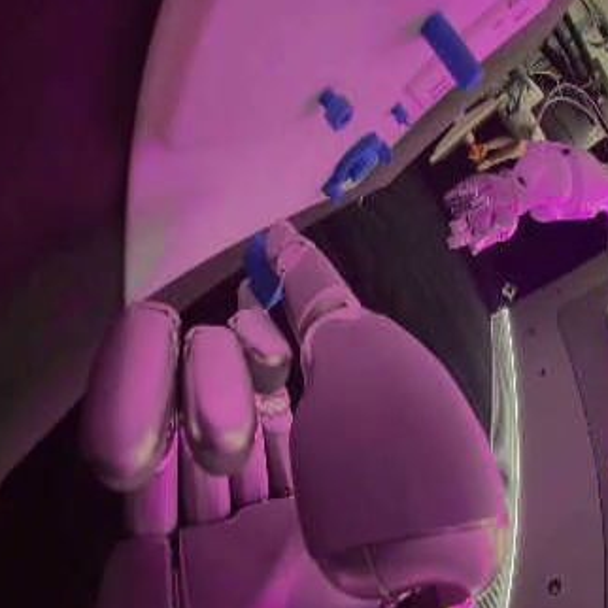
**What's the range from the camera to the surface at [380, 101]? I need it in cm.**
18.2 centimetres

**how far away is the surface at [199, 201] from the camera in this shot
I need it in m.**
0.130 metres

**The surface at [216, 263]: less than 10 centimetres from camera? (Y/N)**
N

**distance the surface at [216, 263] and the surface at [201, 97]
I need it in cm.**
19.4 centimetres

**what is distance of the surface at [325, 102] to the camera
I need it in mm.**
107 millimetres

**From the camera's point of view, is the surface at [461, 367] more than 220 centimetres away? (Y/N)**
N

